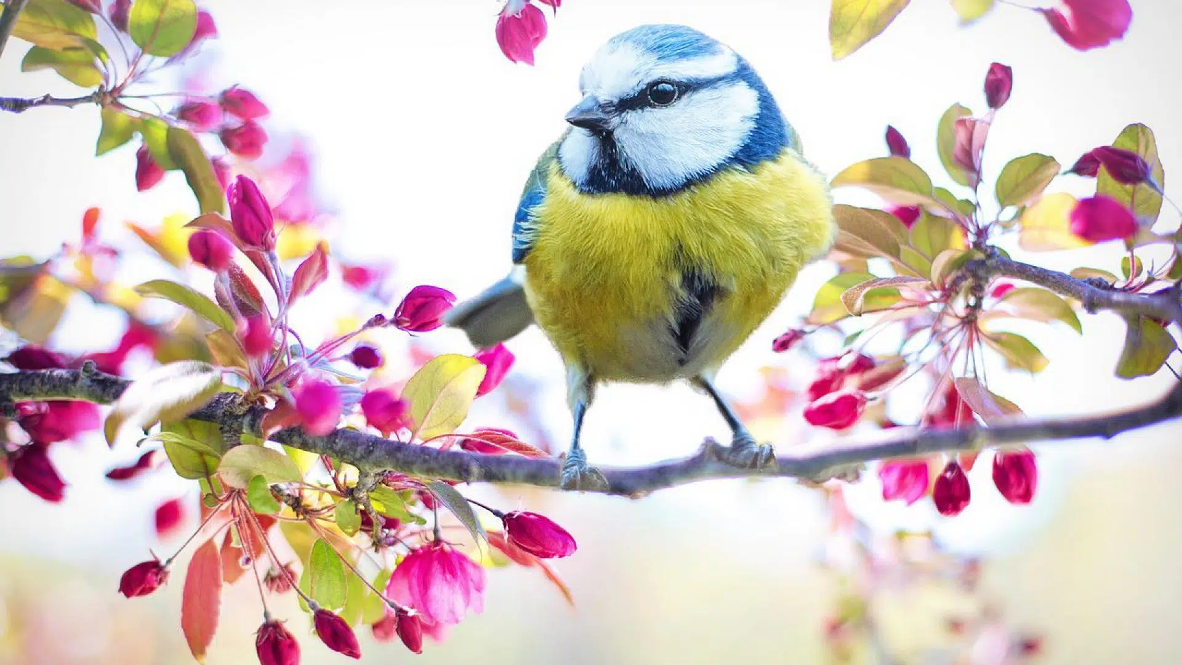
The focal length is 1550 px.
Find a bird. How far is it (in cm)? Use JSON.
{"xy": [657, 227], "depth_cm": 28.5}
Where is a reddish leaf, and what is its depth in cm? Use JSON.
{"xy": [201, 599], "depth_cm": 25.0}
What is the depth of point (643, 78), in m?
0.270
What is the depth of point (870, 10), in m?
0.245
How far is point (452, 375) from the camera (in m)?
0.239
